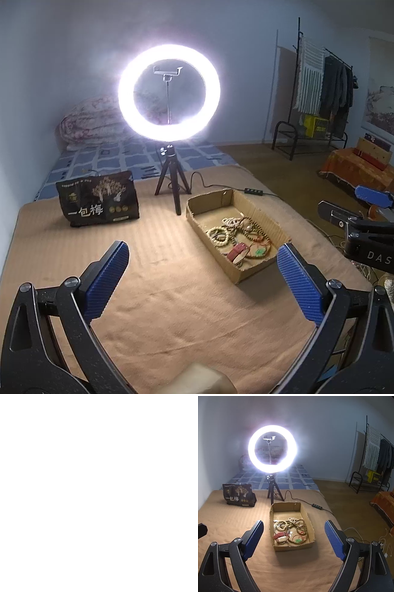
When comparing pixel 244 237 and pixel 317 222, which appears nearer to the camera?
pixel 244 237

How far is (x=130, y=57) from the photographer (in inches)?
43.69

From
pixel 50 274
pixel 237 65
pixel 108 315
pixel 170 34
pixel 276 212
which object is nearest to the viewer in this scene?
pixel 108 315

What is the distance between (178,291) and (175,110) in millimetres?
432

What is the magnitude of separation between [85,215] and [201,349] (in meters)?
0.447

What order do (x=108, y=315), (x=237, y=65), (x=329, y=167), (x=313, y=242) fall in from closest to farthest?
(x=108, y=315) < (x=313, y=242) < (x=329, y=167) < (x=237, y=65)

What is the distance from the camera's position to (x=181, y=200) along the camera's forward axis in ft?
2.038

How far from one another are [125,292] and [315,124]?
7.841ft

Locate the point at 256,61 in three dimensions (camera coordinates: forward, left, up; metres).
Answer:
(1.568, -0.645, 1.487)

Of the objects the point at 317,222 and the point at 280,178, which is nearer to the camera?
the point at 317,222

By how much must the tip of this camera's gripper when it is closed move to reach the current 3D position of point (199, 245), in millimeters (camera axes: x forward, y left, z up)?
(330, -3, -92)

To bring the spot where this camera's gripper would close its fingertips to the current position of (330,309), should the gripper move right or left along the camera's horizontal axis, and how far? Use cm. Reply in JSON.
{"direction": "right", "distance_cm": 5.2}

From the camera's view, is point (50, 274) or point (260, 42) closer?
point (50, 274)

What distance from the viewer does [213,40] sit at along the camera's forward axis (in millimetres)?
1312

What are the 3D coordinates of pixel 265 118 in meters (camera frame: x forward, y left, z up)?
(2.052, -0.845, 0.964)

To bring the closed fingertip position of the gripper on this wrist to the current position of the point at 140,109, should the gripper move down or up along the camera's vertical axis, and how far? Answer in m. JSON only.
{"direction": "up", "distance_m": 0.252}

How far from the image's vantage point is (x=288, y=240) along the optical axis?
39.9 cm

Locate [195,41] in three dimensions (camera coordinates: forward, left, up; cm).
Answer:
(127.5, 2.0, 142.4)

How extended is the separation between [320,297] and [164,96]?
1754 millimetres

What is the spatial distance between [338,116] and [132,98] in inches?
102.04

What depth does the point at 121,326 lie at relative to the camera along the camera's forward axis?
0.271m

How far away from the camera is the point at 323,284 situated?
69 millimetres

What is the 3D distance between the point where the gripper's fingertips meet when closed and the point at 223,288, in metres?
0.286

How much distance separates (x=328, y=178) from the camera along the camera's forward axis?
1473 mm

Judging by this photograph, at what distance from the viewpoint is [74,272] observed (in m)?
0.351

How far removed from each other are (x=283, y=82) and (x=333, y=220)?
2.435 metres

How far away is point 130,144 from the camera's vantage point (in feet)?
3.586
